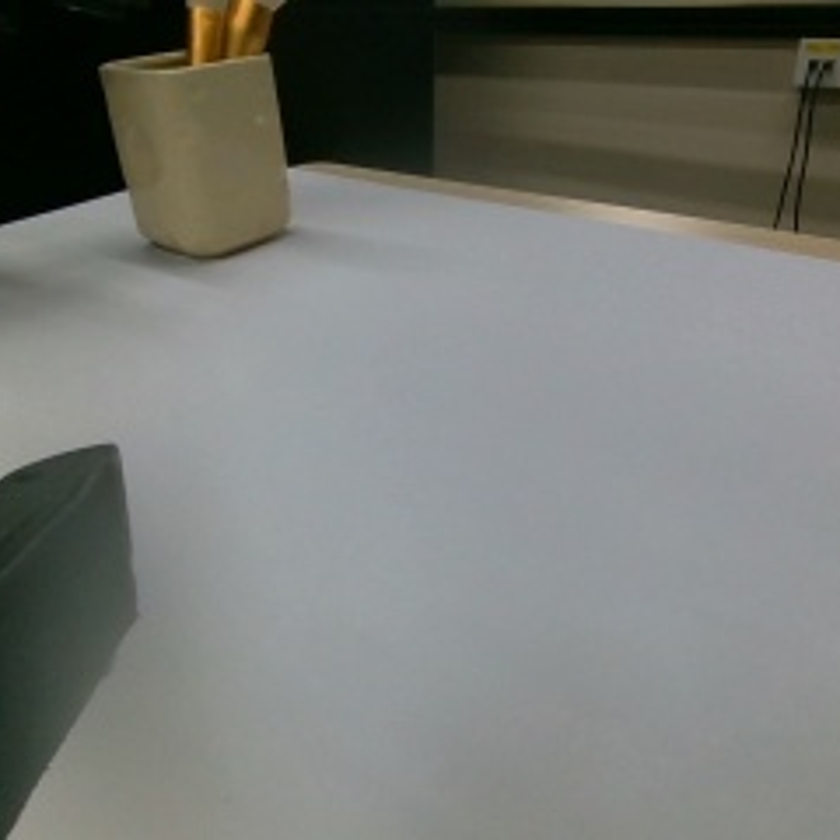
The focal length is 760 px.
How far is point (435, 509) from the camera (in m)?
0.244
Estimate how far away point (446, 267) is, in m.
0.429
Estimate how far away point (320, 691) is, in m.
0.186
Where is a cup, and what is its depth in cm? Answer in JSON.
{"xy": [197, 113], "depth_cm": 41.9}
